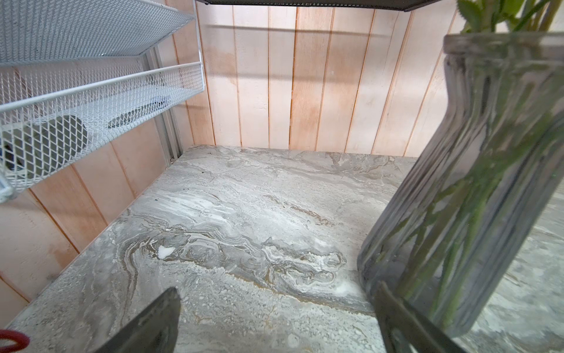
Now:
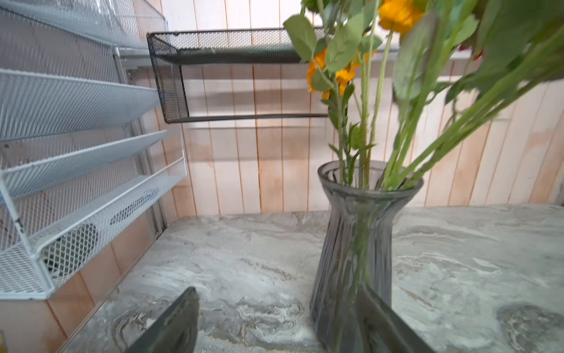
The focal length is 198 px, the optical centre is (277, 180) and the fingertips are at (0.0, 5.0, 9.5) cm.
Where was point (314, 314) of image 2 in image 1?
[368, 267]
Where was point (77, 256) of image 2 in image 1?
[56, 155]
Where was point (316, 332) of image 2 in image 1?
[366, 289]
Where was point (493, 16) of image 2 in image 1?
out of view
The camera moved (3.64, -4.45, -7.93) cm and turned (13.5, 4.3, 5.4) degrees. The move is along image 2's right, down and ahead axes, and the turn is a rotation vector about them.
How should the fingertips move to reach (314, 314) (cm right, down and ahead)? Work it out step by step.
In image 1: (368, 267)
Lens distortion: small
Without the rotation = (368, 267) rotated by (-13.5, -4.3, -5.4) degrees = (372, 316)
Shift in x = 372 − 314 = 58 px
Pixels from centre = 372 − 277 = 95 px
Depth = (focal length × move right − pixels from centre × move ahead) / shift = (198 × 3.64 − 95 × (-7.93)) / 58 = (720.72 − (-753.35)) / 58 = 1474.07 / 58 = 25.4 cm
Right of the camera ≈ 4.8 cm
Down from the camera ≈ 16.2 cm
From the fingertips = (right, down, depth) − fingertips = (4.8, 16.2, 25.4) − (0.0, 5.0, 9.5) = (4.8, 11.2, 15.9) cm
Between the fingers? no
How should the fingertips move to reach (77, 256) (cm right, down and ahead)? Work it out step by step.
In image 1: (56, 155)
Lens distortion: small
Without the rotation = (56, 155) rotated by (-13.5, -4.3, -5.4) degrees = (17, 226)
Shift in x = 17 − 77 = -60 px
Pixels from centre = 17 − 277 = -260 px
Depth = (focal length × move right − pixels from centre × move ahead) / shift = (198 × 3.64 − (-260) × (-7.93)) / (-60) = (720.72 − 2061.8) / (-60) = -1341.08 / (-60) = 22.4 cm
Right of the camera ≈ -22.7 cm
Down from the camera ≈ 8.0 cm
From the fingertips = (right, down, depth) − fingertips = (-22.7, 8.0, 22.4) − (0.0, 5.0, 9.5) = (-22.7, 3.0, 12.9) cm
Between the fingers? no
